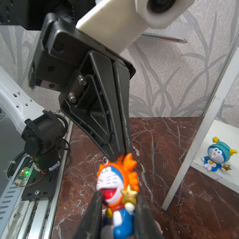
[INFO] camera range to the orange figurine at (115,182): 8.8cm
[INFO] straight-line distance the orange figurine at (115,182) to the spot at pixel (106,27): 11.9cm
[INFO] d(the spot at pixel (151,220), the spot at pixel (42,60)): 13.0cm
[INFO] sensor-to-spot at pixel (151,220) distance: 6.7cm
[INFO] spatial distance the spot at pixel (215,168) to the spot at pixel (4,126): 67.3cm
[INFO] the spot at pixel (161,59) camera distance: 61.9cm
